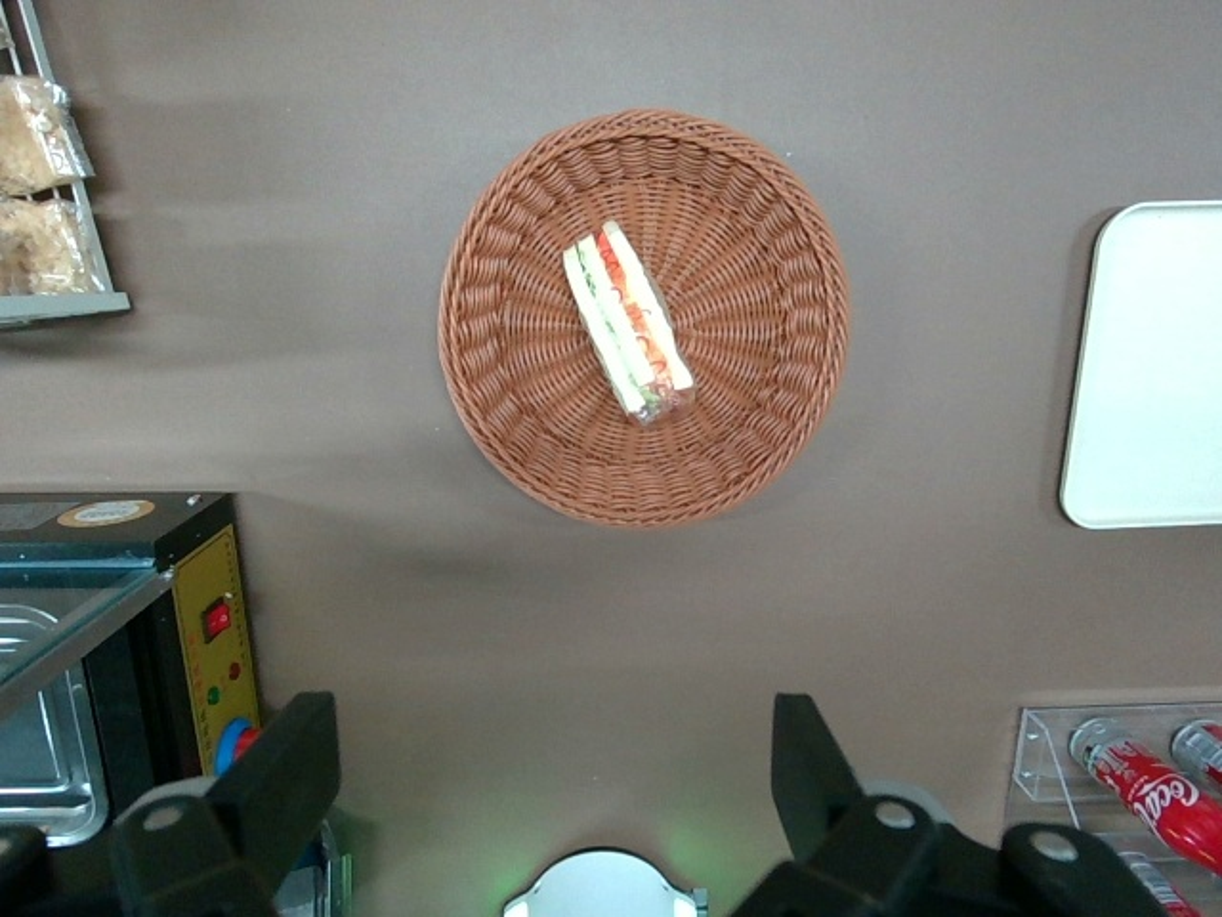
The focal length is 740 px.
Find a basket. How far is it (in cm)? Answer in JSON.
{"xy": [516, 383], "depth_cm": 57.5}
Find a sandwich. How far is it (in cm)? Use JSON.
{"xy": [627, 325], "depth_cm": 48.3}
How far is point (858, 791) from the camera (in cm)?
11.4
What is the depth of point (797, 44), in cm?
53.1
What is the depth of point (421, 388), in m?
0.586
